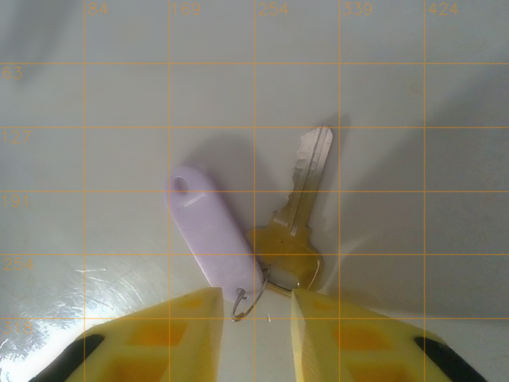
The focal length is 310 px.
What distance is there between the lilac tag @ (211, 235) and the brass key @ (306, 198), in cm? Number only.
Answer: 3
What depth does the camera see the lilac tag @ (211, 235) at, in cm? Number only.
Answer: 10
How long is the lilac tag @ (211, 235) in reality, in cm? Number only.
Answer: 5
